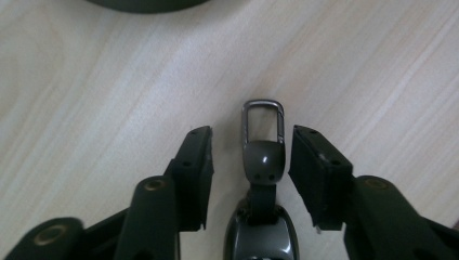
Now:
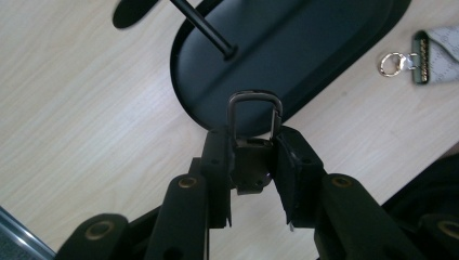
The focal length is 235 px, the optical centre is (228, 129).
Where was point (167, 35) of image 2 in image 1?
out of view
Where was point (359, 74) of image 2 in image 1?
out of view
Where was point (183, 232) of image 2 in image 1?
on the gripper
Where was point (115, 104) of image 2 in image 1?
out of view
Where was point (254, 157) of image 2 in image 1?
moved
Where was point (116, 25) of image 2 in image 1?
out of view
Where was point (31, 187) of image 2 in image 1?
out of view
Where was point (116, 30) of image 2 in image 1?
out of view
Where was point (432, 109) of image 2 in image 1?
out of view
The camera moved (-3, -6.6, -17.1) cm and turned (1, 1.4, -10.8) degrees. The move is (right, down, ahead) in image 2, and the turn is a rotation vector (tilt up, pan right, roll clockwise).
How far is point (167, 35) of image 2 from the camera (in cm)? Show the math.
Same point in image 1: out of view, so can't triangulate
Depth: about 26.6 cm
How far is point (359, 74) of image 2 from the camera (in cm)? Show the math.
Same point in image 1: out of view, so can't triangulate
Depth: about 28.4 cm
